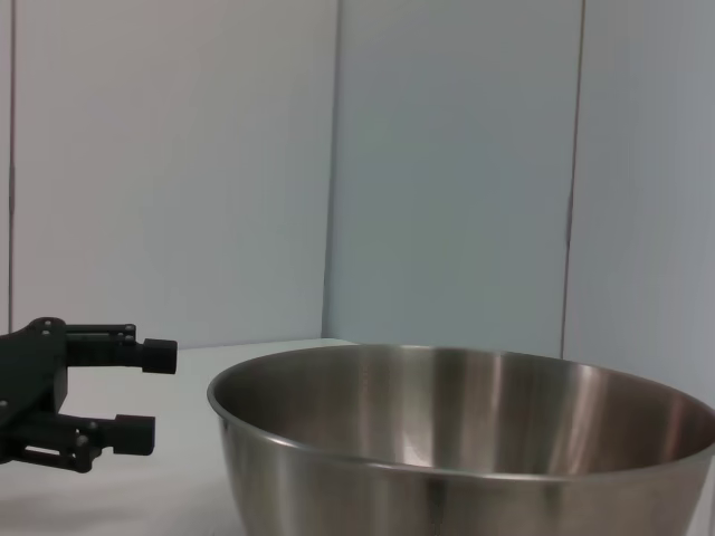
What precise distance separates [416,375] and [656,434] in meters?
0.131

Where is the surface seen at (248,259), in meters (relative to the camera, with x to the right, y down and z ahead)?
(-0.156, -0.013, 0.904)

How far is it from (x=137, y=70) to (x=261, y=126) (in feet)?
0.551

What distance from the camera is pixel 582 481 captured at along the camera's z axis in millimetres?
218

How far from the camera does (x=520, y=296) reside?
0.737 m

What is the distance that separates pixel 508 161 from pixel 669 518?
54.3 cm

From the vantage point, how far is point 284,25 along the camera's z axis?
886 millimetres

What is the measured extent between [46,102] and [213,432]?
431mm

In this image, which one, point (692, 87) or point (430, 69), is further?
point (430, 69)

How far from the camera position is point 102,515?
0.375m

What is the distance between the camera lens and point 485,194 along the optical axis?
2.504 ft

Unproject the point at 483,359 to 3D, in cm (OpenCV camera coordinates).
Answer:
(6.8, 5.2, 39.1)

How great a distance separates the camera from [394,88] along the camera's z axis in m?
0.862

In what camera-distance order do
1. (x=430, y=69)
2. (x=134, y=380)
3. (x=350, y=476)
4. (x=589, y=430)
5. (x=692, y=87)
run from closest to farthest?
(x=350, y=476)
(x=589, y=430)
(x=692, y=87)
(x=134, y=380)
(x=430, y=69)

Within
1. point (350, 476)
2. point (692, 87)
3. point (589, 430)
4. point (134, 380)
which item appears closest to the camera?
point (350, 476)

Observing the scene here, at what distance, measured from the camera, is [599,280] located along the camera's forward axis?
667mm

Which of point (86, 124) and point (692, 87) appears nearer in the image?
point (692, 87)

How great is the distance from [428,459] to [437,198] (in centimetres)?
48.3

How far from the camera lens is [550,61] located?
69.0 centimetres

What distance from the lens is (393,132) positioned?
86.9 centimetres

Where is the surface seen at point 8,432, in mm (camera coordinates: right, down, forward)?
(-167, 76, 319)

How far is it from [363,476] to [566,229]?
1.709 ft

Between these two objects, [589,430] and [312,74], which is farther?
[312,74]
